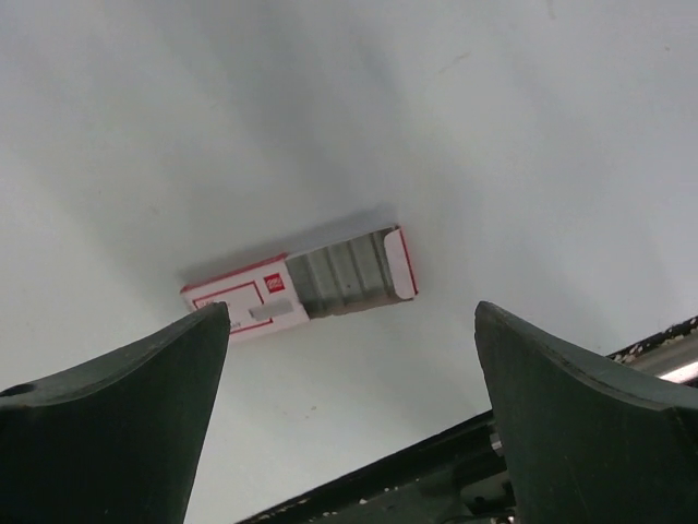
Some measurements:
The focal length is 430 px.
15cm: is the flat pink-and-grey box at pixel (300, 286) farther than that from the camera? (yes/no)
yes
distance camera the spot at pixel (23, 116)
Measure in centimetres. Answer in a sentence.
In camera coordinates, the spot at pixel (23, 116) has a depth of 23.4cm.
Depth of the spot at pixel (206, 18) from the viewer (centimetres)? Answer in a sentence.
The camera sees the spot at pixel (206, 18) at a depth of 20.3cm.
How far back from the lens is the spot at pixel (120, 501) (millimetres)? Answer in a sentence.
Relative to the camera, the spot at pixel (120, 501) sits at a depth of 82mm.
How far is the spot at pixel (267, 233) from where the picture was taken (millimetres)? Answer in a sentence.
In this image, the depth of the spot at pixel (267, 233) is roughly 235mm.
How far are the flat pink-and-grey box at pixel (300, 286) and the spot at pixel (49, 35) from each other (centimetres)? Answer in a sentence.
Measured in 3D, the distance from the flat pink-and-grey box at pixel (300, 286) to the spot at pixel (49, 35) is 18.0cm.
